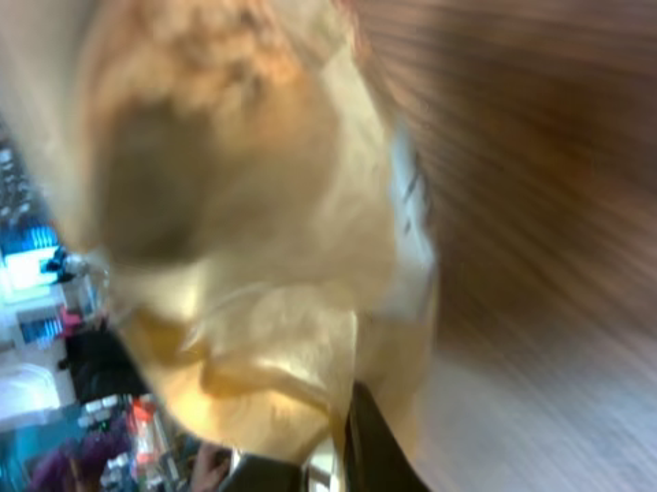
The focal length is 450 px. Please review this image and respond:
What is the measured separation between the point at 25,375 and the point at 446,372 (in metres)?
0.449

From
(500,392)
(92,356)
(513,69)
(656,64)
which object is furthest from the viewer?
(92,356)

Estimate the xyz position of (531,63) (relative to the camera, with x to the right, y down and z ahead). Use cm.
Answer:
(6.6, -5.9, 14.3)

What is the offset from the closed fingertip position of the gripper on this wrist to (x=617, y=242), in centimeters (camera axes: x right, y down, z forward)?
(8.6, -3.5, 3.6)

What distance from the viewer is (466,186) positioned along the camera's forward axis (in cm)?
17.4

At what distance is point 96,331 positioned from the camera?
0.485 meters

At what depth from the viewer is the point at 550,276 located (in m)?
0.151

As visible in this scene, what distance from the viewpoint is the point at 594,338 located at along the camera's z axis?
0.142m

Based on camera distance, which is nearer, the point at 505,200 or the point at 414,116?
the point at 505,200

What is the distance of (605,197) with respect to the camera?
0.430ft

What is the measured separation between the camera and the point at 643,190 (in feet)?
0.401

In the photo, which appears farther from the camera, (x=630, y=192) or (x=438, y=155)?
(x=438, y=155)

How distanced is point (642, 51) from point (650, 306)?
70 mm

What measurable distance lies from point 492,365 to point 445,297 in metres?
0.034

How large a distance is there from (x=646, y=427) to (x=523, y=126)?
0.101m

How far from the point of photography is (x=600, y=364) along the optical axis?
0.464ft

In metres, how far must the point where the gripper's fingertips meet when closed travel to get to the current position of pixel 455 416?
0.131

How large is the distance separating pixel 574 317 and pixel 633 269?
0.083 ft

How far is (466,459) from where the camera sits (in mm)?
203

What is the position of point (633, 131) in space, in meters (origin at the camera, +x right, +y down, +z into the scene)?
(0.084, -0.032, 0.122)

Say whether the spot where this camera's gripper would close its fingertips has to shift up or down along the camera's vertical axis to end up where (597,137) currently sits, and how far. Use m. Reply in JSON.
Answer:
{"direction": "up", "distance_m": 0.066}

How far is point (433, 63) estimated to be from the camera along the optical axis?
177 mm

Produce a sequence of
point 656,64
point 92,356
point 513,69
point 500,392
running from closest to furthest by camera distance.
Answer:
point 656,64, point 513,69, point 500,392, point 92,356

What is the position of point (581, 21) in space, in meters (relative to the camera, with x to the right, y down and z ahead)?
(0.073, -0.065, 0.128)

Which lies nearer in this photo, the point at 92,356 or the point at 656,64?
the point at 656,64

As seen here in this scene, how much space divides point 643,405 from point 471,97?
11.6 centimetres

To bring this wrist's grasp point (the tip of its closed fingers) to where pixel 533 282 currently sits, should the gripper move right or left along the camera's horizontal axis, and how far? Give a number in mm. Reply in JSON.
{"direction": "right", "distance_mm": 73}
